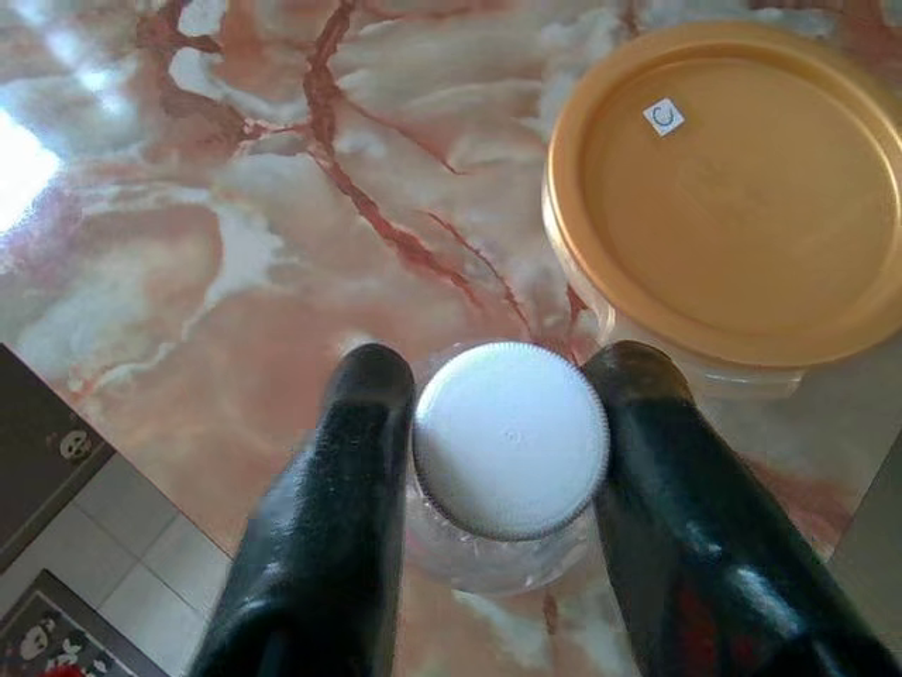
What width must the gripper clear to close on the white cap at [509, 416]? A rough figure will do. 3 cm
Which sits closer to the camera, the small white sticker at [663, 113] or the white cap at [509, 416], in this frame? the white cap
